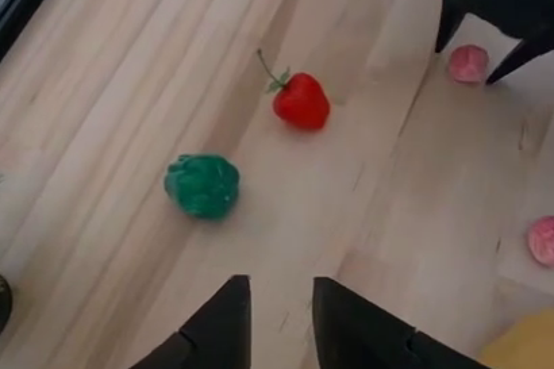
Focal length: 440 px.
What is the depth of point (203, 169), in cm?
30.3
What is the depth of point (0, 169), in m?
0.389
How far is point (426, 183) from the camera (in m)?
0.308
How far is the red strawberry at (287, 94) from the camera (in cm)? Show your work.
True size ≈ 3.3 cm
Edges: (277, 115), (298, 74)
Size in the image = √((298 - 277)² + (115 - 74)²) = 46 px
Distance = focal length × true size / size in the image = 440 × 3.3 / 46 = 31.6 cm
